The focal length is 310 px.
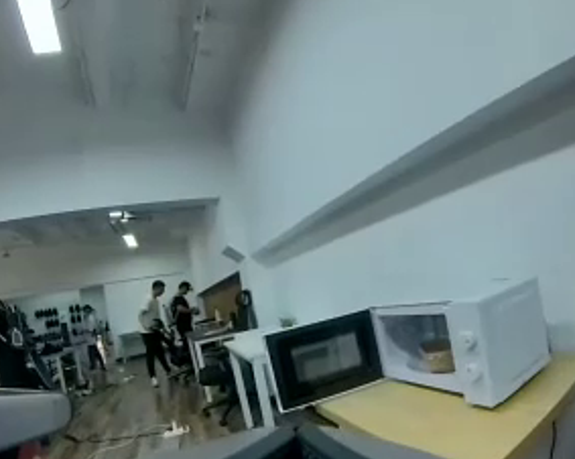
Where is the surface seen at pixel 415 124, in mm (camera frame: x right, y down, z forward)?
(433, -369, 1002)

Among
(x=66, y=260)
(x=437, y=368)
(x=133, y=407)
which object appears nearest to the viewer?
(x=437, y=368)

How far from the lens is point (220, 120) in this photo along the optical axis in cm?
336.5

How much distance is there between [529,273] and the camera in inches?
31.23

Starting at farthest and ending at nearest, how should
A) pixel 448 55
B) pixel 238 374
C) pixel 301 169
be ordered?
pixel 238 374 > pixel 301 169 > pixel 448 55

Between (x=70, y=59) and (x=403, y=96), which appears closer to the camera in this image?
(x=403, y=96)

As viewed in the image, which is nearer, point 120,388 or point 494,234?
point 494,234

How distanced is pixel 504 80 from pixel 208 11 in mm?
2148

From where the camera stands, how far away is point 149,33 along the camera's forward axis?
90.32 inches

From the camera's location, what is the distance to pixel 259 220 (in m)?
2.638

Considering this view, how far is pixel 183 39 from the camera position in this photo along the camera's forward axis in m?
2.455

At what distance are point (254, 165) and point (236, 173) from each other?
579 mm

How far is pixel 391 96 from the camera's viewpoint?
1.095 metres

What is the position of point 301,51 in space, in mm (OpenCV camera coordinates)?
(75, -1019, 1675)

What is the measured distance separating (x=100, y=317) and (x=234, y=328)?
3.183m

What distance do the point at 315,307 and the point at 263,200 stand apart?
0.959 m

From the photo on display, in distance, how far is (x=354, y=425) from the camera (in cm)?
64.6

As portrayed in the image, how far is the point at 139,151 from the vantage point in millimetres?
2944

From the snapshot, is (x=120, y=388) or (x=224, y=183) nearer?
(x=224, y=183)

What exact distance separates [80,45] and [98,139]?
96.0cm

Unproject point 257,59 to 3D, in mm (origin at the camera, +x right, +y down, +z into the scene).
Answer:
(-239, -1327, 2300)

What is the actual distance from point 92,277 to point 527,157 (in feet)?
19.678

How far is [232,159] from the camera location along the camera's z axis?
3.238 meters
